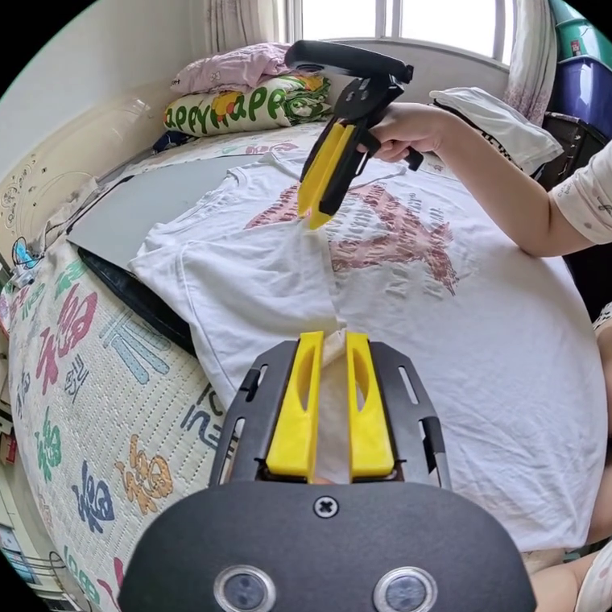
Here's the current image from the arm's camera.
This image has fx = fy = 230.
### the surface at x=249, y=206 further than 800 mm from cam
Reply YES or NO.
NO

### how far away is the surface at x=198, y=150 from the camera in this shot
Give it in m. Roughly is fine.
About 1.48 m.

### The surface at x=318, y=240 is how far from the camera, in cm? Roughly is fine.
Approximately 49 cm.

